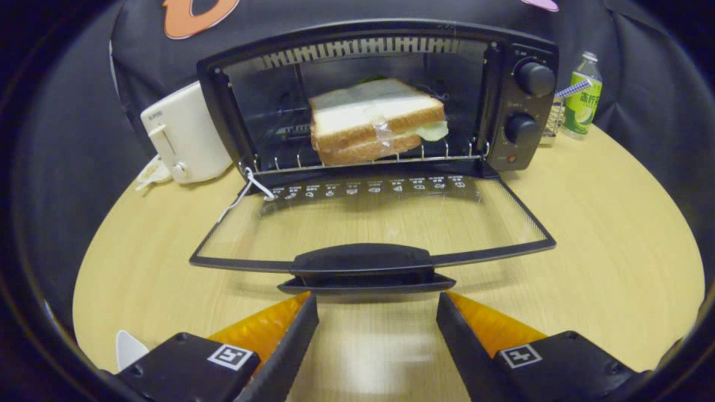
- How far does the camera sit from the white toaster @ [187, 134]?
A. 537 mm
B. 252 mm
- B
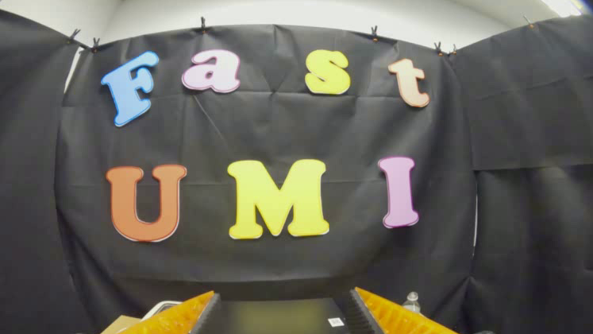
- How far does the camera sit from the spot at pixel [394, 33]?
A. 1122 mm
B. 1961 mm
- A
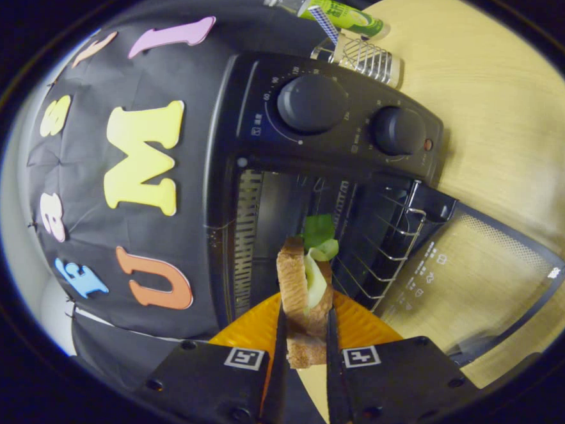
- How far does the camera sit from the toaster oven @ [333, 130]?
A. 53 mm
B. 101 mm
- B
